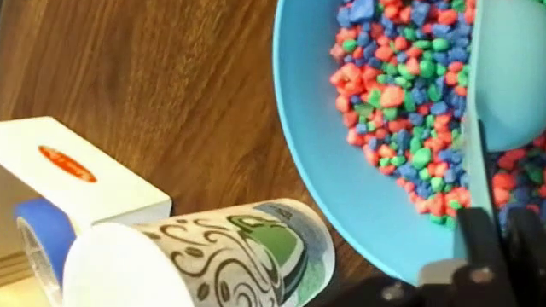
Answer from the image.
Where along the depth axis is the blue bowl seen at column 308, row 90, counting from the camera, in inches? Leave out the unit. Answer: 11
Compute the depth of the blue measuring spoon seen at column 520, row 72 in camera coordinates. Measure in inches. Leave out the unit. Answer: 7
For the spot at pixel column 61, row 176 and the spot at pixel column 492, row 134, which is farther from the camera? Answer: spot at pixel column 61, row 176
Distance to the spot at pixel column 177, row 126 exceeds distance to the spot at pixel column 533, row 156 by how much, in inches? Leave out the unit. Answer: 7
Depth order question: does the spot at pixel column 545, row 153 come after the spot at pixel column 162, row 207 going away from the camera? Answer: No.
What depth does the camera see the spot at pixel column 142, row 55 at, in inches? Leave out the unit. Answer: 16
